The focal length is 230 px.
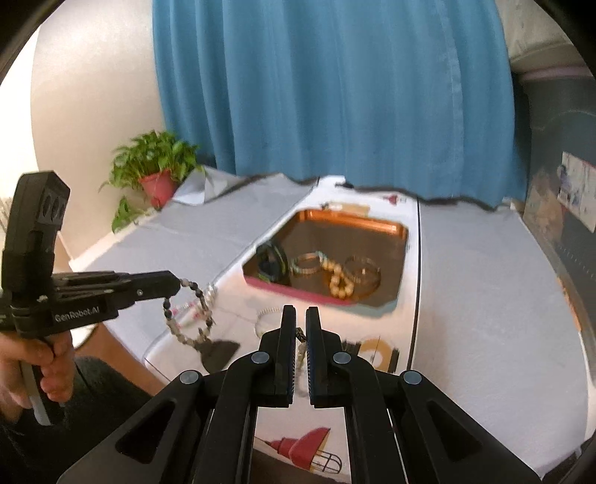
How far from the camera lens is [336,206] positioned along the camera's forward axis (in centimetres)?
58.6

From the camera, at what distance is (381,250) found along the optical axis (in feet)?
1.35

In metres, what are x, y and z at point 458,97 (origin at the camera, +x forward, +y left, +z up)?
(0.354, -0.383, 0.370)

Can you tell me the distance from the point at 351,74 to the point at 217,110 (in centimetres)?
49.4

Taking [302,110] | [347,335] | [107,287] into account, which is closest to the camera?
[107,287]

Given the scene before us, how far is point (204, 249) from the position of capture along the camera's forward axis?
480 millimetres

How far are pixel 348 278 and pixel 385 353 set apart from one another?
135 millimetres

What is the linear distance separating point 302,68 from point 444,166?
19.16 inches

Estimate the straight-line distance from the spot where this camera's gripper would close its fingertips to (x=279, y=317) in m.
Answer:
0.19

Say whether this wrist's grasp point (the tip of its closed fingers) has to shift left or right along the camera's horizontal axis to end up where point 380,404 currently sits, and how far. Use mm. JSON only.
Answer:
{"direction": "right", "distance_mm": 22}

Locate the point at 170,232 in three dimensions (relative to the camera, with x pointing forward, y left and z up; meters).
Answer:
(0.583, 0.365, 0.057)

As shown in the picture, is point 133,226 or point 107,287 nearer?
point 107,287

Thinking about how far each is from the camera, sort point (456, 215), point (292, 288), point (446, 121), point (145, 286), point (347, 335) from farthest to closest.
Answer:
1. point (456, 215)
2. point (446, 121)
3. point (292, 288)
4. point (347, 335)
5. point (145, 286)

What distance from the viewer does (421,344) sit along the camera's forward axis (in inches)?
9.33

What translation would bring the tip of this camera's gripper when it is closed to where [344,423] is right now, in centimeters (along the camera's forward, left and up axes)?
(4.7, -4.4, -13.3)

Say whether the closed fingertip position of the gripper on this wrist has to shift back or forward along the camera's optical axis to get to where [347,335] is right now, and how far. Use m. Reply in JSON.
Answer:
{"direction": "forward", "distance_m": 0.139}

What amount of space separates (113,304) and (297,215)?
456mm

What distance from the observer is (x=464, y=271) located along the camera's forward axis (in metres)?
0.33

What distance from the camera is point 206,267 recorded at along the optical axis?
0.42 m

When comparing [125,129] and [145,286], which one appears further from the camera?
[125,129]

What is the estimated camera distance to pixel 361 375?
6.7cm

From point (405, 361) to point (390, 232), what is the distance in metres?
0.30

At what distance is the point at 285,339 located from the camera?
91 millimetres

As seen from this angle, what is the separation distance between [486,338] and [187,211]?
0.82 metres

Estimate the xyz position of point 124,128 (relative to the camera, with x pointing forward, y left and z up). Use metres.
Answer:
(0.630, 0.710, 0.503)

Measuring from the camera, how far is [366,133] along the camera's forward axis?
531 millimetres

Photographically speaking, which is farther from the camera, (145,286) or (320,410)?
(320,410)
